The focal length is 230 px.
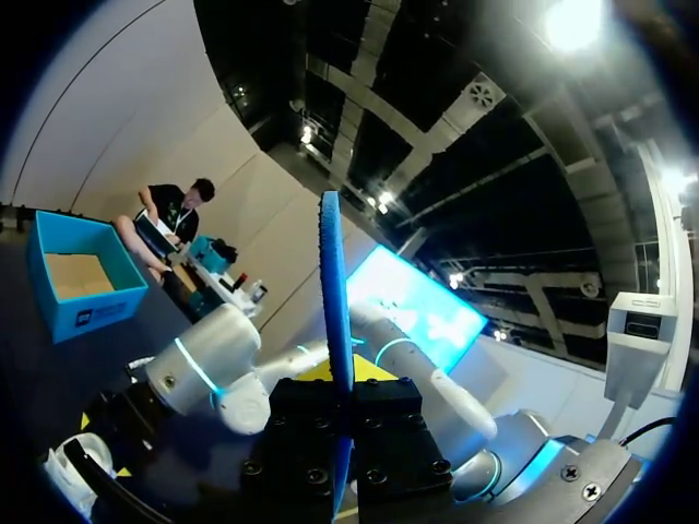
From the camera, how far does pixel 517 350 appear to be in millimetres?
2103

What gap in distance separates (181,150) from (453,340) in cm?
288.3

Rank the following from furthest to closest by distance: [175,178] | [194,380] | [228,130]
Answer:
[228,130]
[175,178]
[194,380]

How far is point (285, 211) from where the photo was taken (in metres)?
2.29

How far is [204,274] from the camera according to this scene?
1.54 meters

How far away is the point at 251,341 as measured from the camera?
0.31m

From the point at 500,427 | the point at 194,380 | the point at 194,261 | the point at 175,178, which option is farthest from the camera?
the point at 175,178

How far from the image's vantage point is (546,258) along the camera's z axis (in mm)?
3604

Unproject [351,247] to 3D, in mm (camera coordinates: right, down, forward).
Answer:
(33, -189, 2148)

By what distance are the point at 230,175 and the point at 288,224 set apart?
1030mm

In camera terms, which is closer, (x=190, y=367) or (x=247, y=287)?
(x=190, y=367)

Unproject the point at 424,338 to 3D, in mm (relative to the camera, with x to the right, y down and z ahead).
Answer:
(508, 472, 1422)

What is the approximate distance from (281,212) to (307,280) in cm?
77.2

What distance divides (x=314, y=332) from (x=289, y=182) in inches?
62.38

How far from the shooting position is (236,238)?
7.283 feet

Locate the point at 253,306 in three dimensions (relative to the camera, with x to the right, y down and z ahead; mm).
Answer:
(-785, 324, 1812)

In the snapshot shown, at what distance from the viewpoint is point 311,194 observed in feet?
7.62

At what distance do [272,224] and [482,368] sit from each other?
8.941 feet

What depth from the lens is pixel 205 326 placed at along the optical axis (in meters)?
0.28

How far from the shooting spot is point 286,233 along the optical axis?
223.6cm

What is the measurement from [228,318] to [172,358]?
10.9cm

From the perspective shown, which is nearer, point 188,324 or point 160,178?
point 188,324

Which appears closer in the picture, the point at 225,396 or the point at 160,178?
the point at 225,396
